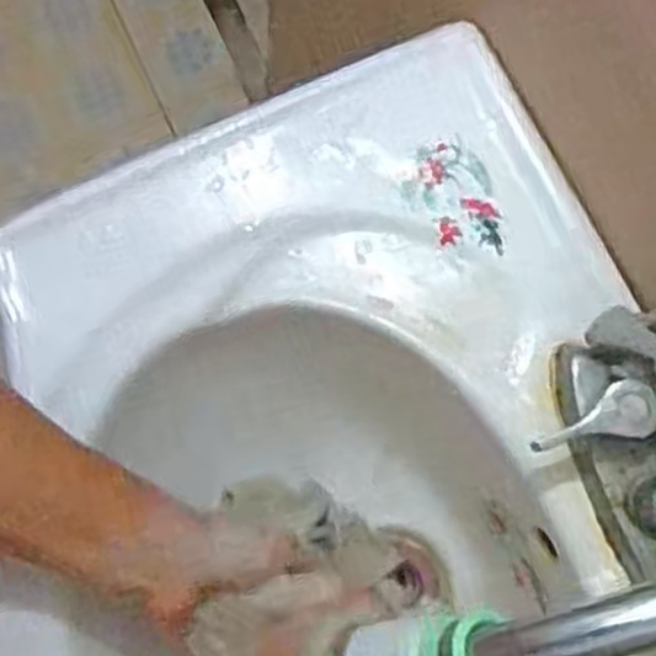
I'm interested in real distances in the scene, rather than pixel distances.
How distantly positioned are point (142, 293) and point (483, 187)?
213 millimetres

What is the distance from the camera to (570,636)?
12.11 inches

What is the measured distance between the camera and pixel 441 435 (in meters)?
0.657

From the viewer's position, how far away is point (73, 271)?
549 mm

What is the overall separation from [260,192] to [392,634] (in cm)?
28.1

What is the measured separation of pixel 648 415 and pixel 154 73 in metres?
1.183

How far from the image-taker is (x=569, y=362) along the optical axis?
536 millimetres

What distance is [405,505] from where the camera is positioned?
66.1cm

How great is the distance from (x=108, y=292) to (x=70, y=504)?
0.142 metres

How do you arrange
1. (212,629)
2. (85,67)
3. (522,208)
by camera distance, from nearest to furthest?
1. (212,629)
2. (522,208)
3. (85,67)

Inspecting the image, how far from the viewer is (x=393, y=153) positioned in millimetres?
569

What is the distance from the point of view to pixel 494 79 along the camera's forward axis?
1.881 feet

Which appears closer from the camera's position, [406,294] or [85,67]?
[406,294]

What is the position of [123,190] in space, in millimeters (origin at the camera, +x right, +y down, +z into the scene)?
(-123, -82, 554)

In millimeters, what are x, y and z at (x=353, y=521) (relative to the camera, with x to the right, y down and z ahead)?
(17, 130, 657)

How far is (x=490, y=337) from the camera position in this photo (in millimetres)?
547

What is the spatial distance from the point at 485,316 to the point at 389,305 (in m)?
0.055

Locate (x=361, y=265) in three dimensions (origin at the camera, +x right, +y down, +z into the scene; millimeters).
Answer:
(20, -37, 558)

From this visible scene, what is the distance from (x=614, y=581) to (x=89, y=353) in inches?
12.35

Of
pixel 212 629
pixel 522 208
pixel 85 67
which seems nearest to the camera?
pixel 212 629

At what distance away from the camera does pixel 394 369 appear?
66.0 cm
